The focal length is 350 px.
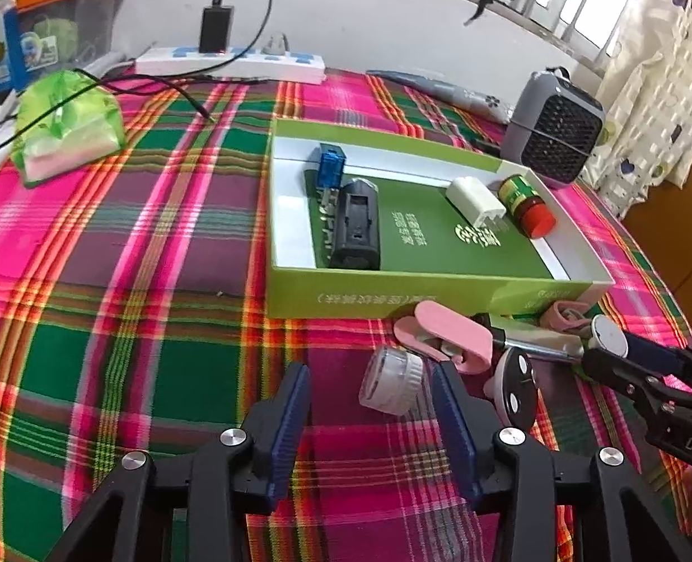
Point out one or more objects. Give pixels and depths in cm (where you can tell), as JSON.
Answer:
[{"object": "green pouch", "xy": [68, 128]}, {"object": "black cylinder", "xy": [356, 226], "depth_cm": 18.4}, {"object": "shallow green box", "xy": [426, 290], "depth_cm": 16.0}, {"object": "small clear jar", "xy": [389, 383]}, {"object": "power strip", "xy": [290, 70], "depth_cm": 37.3}]

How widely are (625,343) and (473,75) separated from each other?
0.665 metres

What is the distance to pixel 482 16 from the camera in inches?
19.94

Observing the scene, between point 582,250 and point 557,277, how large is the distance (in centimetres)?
3.1

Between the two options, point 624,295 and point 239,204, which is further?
point 624,295

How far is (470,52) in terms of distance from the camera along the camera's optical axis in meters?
0.569

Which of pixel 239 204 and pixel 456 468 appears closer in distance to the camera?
pixel 456 468

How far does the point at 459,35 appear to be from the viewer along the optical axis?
54.1 cm

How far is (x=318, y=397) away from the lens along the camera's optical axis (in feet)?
0.460

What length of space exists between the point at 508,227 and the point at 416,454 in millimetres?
209

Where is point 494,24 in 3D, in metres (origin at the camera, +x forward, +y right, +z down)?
(0.520, 0.295, -0.533)

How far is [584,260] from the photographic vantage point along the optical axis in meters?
0.228

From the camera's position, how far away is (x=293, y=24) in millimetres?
497

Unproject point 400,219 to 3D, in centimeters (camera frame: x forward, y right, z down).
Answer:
(23.2, 3.7, -4.2)

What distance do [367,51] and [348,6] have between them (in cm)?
10.2

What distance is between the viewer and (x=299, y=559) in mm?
94

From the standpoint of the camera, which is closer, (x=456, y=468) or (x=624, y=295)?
(x=456, y=468)

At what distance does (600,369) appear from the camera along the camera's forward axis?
150mm
